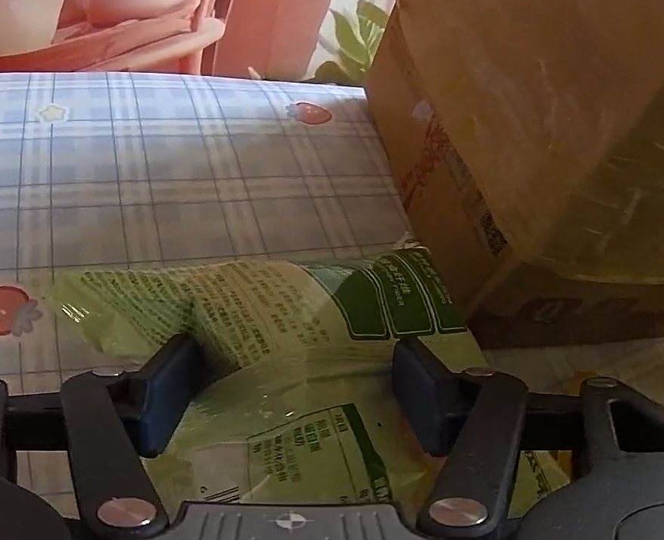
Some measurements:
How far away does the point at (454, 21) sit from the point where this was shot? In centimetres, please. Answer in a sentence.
Seen from the camera, the point at (454, 21) lies at a depth of 25.5 centimetres.

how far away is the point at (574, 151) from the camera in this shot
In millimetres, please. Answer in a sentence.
The distance between the lens and the point at (574, 151) is 184 millimetres.

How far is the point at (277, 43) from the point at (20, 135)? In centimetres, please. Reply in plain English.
Straight-line distance, the point at (277, 43) to the point at (20, 135): 31.4 centimetres.

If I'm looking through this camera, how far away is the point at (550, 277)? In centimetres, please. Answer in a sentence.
In camera coordinates, the point at (550, 277) has a depth of 22.0 centimetres.

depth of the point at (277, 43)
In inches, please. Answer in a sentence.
The point at (277, 43) is at a depth of 20.1 inches.

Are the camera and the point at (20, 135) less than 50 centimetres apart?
yes

